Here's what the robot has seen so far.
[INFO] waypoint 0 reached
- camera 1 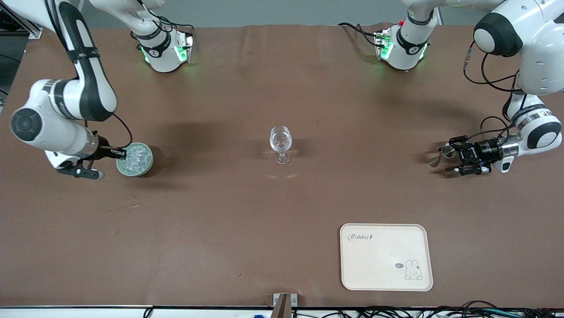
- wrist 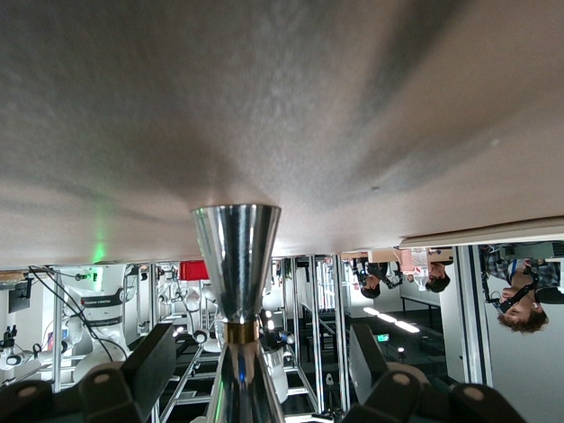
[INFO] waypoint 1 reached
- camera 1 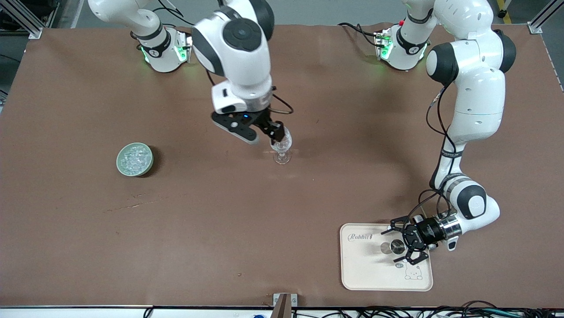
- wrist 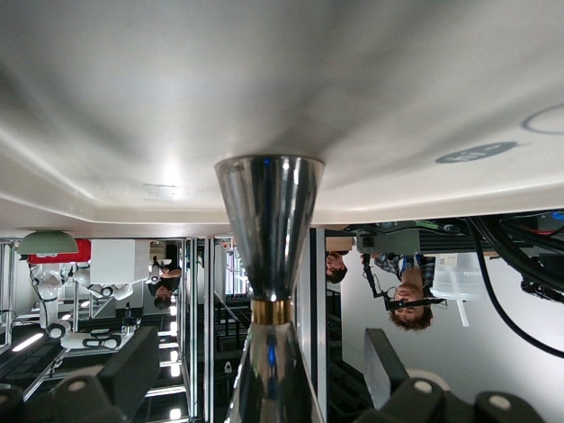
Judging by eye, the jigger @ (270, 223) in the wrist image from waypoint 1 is 0.115 m from the camera.
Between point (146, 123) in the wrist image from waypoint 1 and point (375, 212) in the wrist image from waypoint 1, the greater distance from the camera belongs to point (375, 212) in the wrist image from waypoint 1.
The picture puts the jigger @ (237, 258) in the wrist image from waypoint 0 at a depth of 0.143 m.
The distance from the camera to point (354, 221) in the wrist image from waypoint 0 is 0.246 m.
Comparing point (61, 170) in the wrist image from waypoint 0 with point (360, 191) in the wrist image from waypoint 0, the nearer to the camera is point (61, 170) in the wrist image from waypoint 0.
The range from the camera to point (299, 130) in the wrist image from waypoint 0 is 0.062 m.
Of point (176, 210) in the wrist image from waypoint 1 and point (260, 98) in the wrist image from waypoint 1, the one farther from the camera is point (176, 210) in the wrist image from waypoint 1.
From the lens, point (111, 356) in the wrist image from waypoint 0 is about 1.098 m away.
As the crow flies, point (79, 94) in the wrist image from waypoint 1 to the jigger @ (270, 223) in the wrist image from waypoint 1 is 0.066 m.
